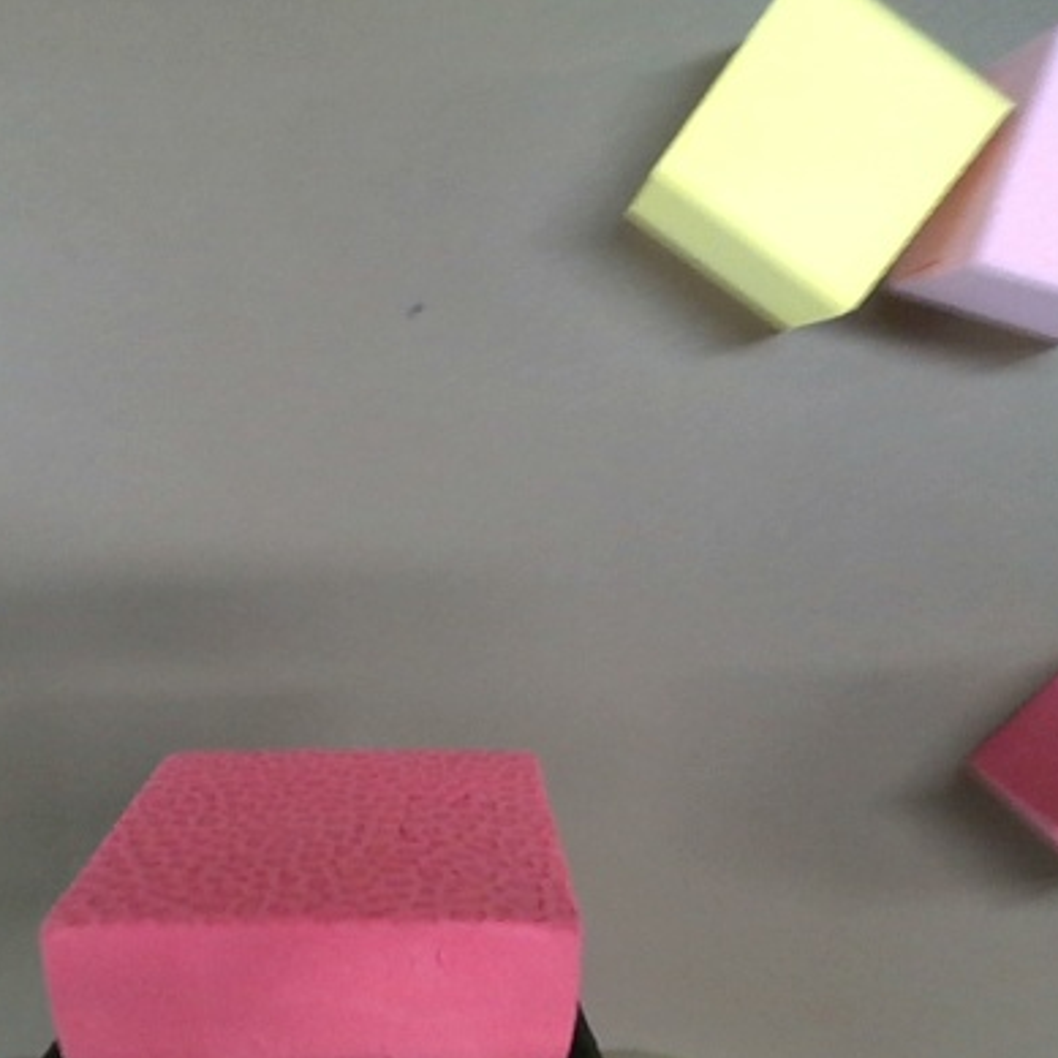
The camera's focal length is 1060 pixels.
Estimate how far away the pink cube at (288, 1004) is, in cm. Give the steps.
True size ≈ 6.0 cm
Edge pixels: (53, 1004), (575, 1004)
Size in pixels = 575 - 53 = 522 px
Depth = focal length × true size / size in pixels = 1060 × 6.0 / 522 = 12.2 cm
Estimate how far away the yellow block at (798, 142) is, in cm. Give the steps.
True size ≈ 6.2 cm
Edge pixels: (717, 82), (916, 230)
Size in pixels = √((916 - 717)² + (230 - 82)²) = 248 px
Depth = focal length × true size / size in pixels = 1060 × 6.2 / 248 = 26.5 cm
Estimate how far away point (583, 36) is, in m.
0.316
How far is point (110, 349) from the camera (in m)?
0.344
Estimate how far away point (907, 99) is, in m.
0.258
